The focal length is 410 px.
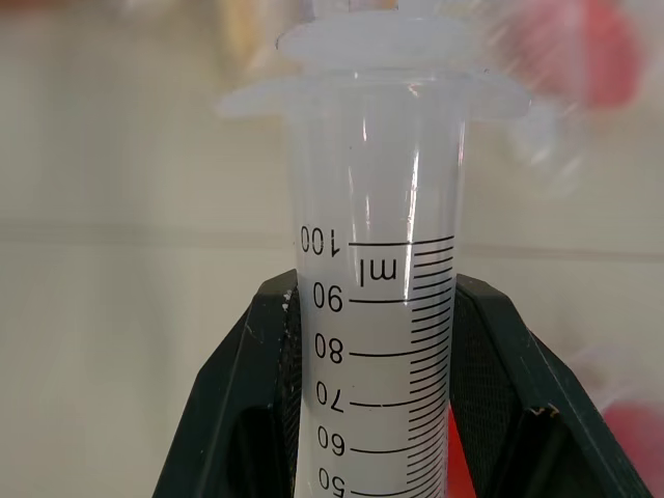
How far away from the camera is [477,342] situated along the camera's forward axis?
7.2 cm

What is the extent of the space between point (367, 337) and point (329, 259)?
1.6 centimetres

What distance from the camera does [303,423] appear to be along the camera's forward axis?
0.089m

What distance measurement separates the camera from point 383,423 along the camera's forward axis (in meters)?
0.081

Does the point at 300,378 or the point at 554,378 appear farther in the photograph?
the point at 300,378

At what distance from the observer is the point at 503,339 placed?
0.067 metres

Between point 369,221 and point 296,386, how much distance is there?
35 mm

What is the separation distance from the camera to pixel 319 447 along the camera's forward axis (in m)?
0.087

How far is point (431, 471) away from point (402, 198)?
5.9 centimetres

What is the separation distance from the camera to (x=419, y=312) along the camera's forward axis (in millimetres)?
77

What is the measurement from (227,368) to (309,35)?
0.061 m

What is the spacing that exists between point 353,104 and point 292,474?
0.215ft

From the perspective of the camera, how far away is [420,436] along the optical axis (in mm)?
83

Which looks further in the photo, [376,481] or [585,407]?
[376,481]

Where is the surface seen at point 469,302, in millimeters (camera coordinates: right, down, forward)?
(26, 10, 78)

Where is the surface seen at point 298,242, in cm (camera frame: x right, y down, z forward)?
(-0.7, -0.2, 8.3)

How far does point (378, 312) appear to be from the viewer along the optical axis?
76 mm

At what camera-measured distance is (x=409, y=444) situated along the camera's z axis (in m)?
0.083

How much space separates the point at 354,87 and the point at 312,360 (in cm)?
5.3

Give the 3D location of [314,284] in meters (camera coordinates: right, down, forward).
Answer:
(-0.003, 0.007, 0.080)

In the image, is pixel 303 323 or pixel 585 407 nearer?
pixel 585 407
